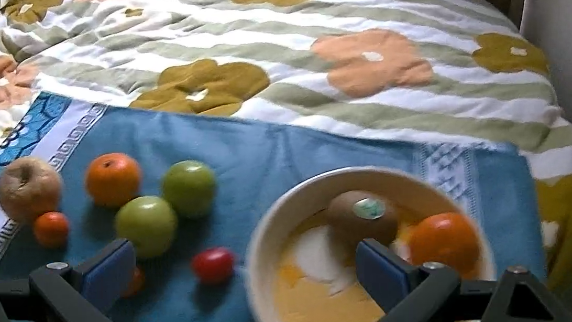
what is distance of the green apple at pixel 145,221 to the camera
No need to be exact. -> 31cm.
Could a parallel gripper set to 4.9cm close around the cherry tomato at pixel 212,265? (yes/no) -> Yes.
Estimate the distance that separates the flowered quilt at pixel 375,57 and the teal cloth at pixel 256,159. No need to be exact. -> 57cm.
